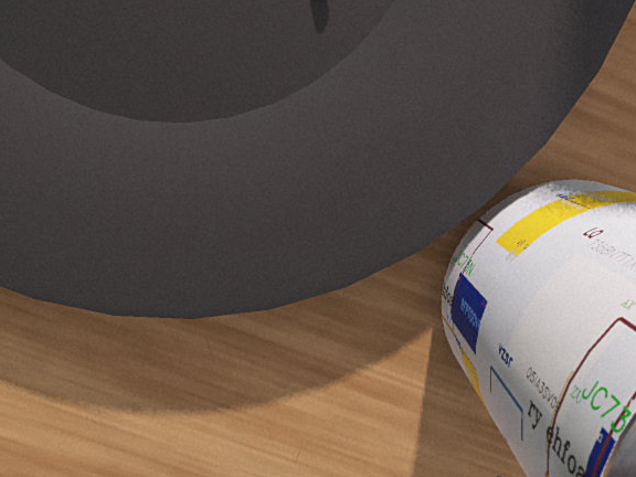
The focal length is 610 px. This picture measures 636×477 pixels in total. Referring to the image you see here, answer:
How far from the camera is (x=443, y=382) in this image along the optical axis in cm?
20.2

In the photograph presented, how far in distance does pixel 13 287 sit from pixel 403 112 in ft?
0.395

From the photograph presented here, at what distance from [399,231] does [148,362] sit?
92 millimetres

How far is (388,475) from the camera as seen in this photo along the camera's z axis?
209mm

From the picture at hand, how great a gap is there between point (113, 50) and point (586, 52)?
0.421 feet

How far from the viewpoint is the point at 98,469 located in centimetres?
20.5

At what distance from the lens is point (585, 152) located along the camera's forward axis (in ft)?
0.609

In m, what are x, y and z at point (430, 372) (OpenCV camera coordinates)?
(0.037, 0.044, 0.201)

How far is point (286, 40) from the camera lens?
0.563 feet

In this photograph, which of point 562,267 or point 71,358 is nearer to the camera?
point 562,267

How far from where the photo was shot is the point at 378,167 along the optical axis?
0.172 metres

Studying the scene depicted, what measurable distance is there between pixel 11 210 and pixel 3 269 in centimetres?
1.7

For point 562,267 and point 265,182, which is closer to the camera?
point 562,267

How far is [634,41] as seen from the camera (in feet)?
0.586

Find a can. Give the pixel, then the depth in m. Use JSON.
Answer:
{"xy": [566, 337], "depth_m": 0.112}

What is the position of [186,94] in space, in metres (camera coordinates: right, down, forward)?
(-0.038, -0.041, 0.174)

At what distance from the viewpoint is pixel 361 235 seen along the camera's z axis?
0.567 feet
